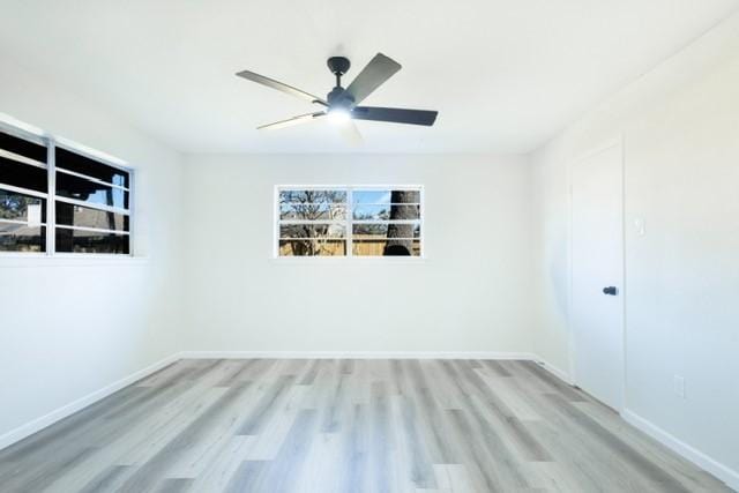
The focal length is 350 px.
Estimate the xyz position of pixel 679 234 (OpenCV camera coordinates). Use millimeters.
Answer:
(1930, -72, 2205)

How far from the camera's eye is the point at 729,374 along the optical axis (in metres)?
1.90

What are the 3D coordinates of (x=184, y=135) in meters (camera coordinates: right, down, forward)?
(-1.91, -1.14, 3.65)

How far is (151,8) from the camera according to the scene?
5.90 feet

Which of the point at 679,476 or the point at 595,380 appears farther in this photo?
the point at 595,380

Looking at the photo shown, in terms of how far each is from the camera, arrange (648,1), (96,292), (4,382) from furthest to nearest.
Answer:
(96,292), (4,382), (648,1)

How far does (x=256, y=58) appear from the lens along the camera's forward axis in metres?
2.24

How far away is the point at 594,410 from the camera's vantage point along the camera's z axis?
2.81m

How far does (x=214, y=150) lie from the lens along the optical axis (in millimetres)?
4172

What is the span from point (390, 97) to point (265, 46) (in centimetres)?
101

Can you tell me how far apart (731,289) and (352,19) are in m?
2.48

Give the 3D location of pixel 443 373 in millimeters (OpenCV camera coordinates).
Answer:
(777, 1325, 3695)

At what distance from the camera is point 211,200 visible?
4293 mm

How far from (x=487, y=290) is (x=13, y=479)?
13.6 ft

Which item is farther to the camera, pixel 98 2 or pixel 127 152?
pixel 127 152

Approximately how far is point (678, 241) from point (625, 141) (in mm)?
884

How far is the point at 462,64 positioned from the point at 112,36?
209 cm

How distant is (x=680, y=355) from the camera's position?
86.1 inches

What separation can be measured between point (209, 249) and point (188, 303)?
0.69 meters

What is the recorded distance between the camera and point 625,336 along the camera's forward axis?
2674 millimetres

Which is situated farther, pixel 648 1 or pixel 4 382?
pixel 4 382

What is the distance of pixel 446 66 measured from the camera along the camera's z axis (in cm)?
233

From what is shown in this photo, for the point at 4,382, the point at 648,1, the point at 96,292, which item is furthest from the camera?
the point at 96,292
